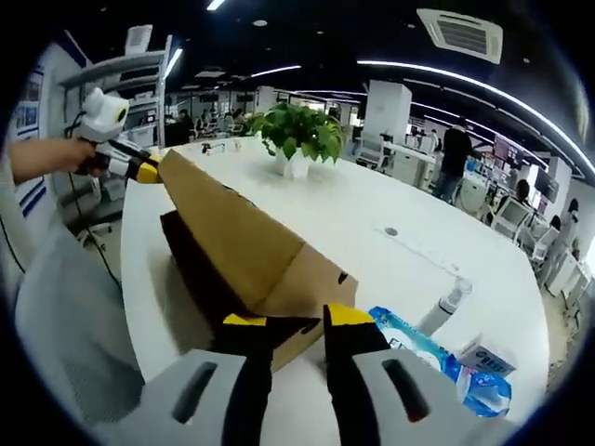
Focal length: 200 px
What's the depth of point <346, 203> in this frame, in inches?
approximately 24.1 inches
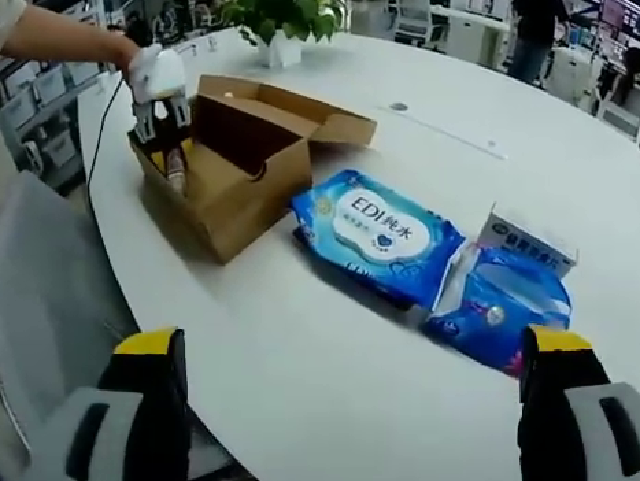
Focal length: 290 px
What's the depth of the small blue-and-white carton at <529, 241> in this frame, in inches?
approximately 9.7 inches
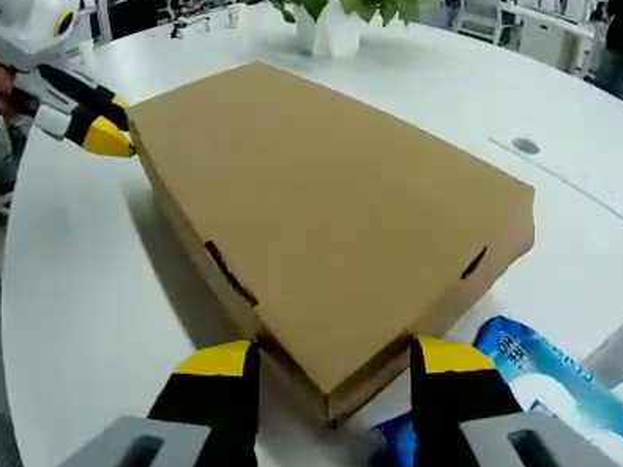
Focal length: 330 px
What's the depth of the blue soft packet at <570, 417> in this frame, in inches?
approximately 4.3 inches
